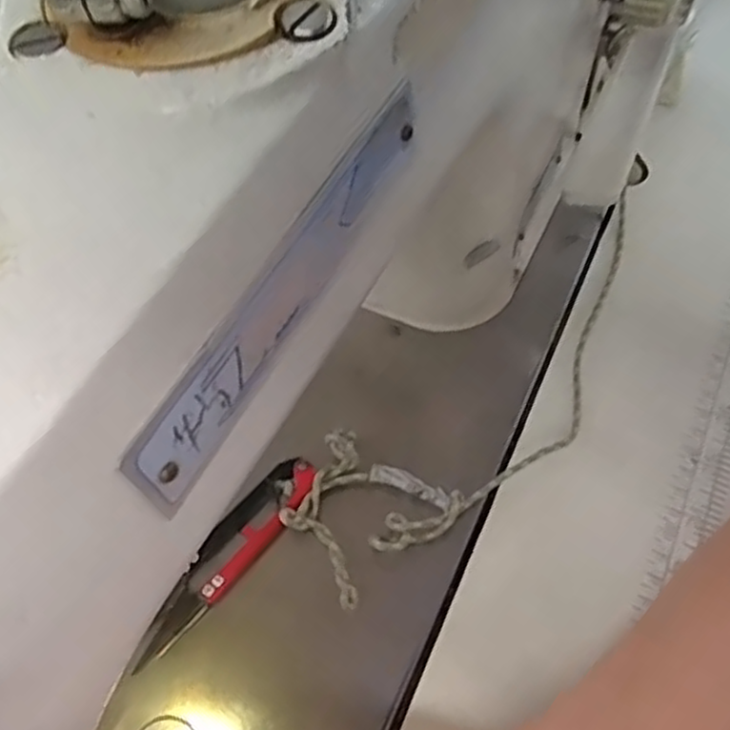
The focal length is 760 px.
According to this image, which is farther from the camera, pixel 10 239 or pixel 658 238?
pixel 658 238

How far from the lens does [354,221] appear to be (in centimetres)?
16.5

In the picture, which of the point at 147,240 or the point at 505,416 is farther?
the point at 505,416

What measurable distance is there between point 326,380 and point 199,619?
0.117 metres

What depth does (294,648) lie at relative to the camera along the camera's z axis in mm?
296

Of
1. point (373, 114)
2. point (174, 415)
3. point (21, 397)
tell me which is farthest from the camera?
point (373, 114)

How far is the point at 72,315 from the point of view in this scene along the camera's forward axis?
0.117 m

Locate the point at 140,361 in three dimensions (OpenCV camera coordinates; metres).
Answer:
(-0.037, -0.001, 0.123)

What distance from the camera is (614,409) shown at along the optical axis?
1.130 ft

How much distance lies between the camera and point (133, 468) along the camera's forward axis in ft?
0.418

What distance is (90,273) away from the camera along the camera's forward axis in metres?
0.120

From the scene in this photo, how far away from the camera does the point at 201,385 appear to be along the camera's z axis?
137 mm

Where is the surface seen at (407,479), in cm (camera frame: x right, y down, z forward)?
(1.8, 4.9, 32.1)

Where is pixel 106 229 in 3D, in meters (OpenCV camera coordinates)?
(-0.042, -0.022, 0.123)

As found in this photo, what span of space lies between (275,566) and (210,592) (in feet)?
0.092

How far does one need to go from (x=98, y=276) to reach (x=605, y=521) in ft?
0.839

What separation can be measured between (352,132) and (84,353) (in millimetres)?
72

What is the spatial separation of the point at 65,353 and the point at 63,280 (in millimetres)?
12

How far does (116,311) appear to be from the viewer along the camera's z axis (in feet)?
0.392

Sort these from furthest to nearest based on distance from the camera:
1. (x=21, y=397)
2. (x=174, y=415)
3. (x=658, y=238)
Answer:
1. (x=658, y=238)
2. (x=174, y=415)
3. (x=21, y=397)

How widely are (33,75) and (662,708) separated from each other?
24.4 centimetres

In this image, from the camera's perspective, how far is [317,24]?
0.143 metres
